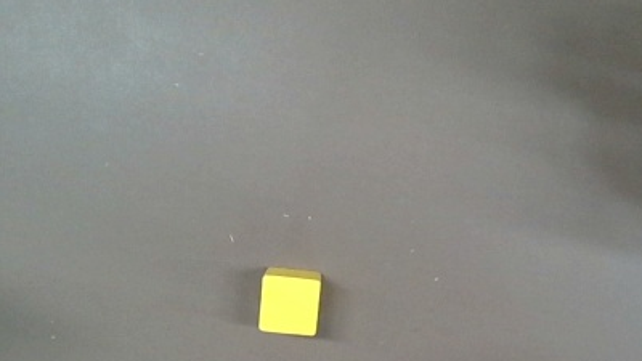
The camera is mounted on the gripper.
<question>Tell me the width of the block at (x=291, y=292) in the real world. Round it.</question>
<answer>around 5 centimeters</answer>
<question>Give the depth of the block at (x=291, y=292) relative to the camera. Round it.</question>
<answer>around 53 centimeters</answer>
